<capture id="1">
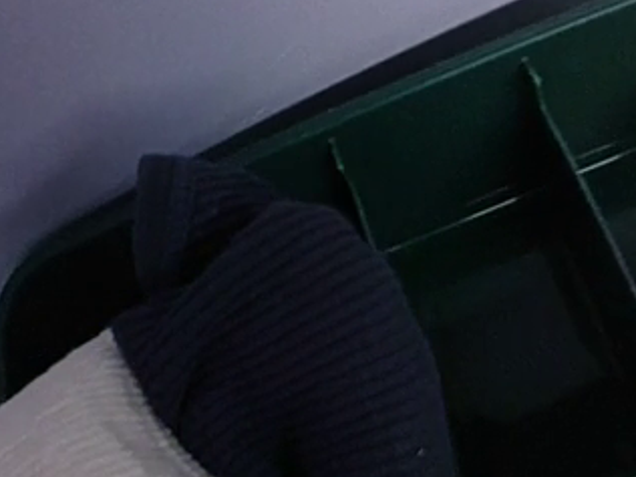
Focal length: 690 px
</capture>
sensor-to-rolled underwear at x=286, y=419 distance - 0.087 meters.
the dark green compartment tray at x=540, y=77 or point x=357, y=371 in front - Point x=357, y=371.
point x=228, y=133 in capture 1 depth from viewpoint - 0.218 meters.
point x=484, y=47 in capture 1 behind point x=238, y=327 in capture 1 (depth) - 0.089 meters.
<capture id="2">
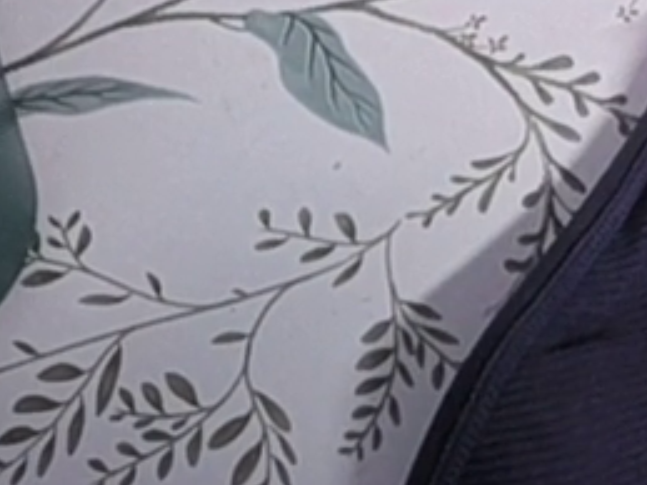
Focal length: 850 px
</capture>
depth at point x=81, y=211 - 0.159 meters.
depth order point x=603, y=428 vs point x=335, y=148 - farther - Point x=335, y=148.
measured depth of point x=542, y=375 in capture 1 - 0.226 meters.
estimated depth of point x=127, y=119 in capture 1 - 0.193 meters.
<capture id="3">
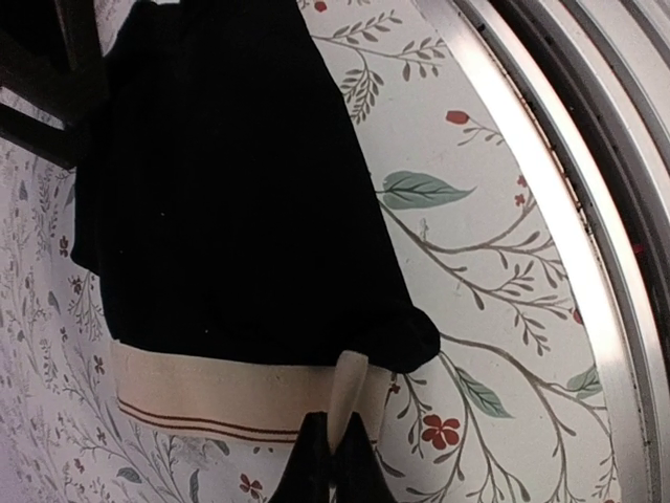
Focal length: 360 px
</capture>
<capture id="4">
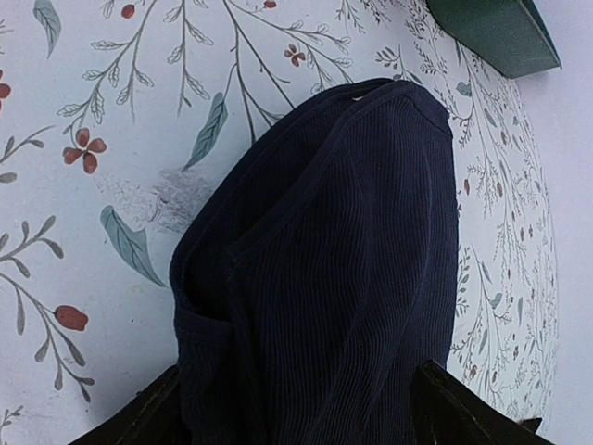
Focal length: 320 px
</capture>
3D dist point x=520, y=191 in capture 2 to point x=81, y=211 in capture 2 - 0.083 meters.
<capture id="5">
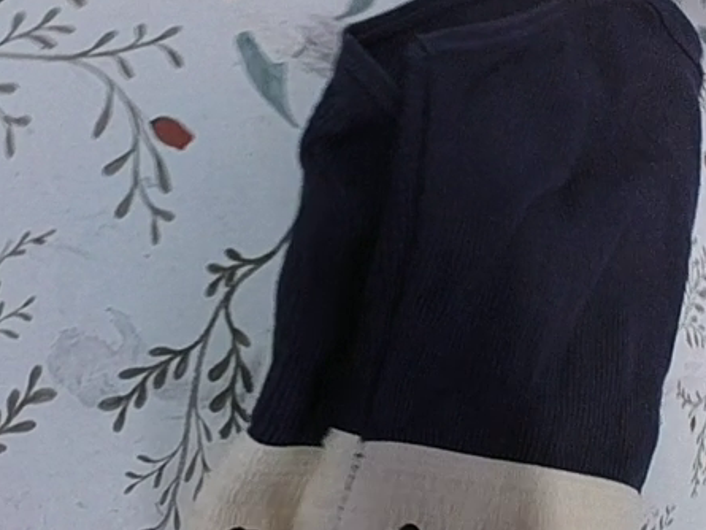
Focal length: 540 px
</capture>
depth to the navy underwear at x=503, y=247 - 0.136 meters.
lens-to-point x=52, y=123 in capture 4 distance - 0.080 meters.
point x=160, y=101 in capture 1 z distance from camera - 0.193 meters.
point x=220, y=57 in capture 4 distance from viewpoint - 0.117 meters.
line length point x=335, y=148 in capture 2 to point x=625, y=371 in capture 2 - 0.068 meters.
